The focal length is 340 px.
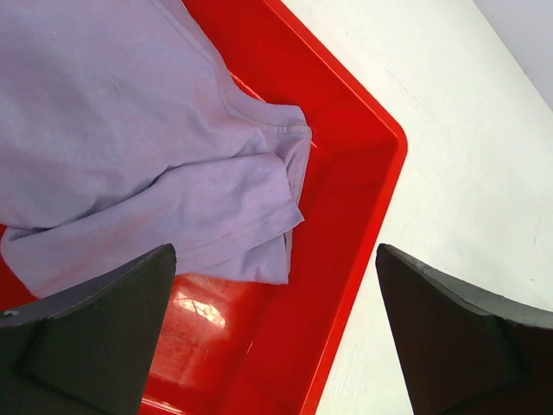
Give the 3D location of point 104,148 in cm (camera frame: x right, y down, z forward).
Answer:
(-10.4, -3.9, 20.4)

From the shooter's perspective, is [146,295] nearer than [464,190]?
Yes

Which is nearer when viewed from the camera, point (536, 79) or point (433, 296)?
point (433, 296)

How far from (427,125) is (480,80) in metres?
0.170

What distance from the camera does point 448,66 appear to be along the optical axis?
451 millimetres

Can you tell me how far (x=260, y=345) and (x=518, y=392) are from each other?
0.214m

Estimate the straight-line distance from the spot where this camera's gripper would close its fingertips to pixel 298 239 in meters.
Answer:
0.148

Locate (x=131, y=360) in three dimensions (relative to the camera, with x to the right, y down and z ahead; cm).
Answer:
(-4.5, 4.6, 10.5)

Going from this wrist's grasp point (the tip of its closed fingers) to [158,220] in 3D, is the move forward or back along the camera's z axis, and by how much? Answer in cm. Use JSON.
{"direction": "forward", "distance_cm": 7.5}

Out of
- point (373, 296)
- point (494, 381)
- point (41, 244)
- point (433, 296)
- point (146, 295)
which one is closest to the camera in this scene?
point (494, 381)

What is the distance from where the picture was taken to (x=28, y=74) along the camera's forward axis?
0.605 feet

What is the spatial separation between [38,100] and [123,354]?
162mm

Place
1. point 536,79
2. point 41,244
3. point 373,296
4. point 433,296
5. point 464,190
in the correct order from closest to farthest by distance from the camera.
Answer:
point 433,296
point 41,244
point 373,296
point 464,190
point 536,79

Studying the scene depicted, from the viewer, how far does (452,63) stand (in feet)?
1.501

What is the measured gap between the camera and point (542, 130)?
581 mm

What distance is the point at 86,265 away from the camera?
0.203 meters

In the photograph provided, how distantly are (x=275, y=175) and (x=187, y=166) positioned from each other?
2.58 inches

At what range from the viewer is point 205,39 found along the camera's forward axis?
0.801 feet

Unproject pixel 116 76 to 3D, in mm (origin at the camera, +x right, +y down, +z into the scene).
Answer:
(-97, -82, 203)

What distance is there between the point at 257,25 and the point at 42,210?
187 mm

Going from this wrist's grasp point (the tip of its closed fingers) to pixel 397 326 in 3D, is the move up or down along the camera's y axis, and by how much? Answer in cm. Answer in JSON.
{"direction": "down", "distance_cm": 2.5}

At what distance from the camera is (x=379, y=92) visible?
369 mm

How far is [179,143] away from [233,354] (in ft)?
0.533

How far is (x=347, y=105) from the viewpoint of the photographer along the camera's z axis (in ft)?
0.894

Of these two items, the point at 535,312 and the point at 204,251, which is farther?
the point at 204,251

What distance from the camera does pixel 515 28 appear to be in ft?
1.765

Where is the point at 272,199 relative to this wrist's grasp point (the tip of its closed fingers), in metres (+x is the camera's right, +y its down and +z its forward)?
(-0.001, -0.027, 0.109)
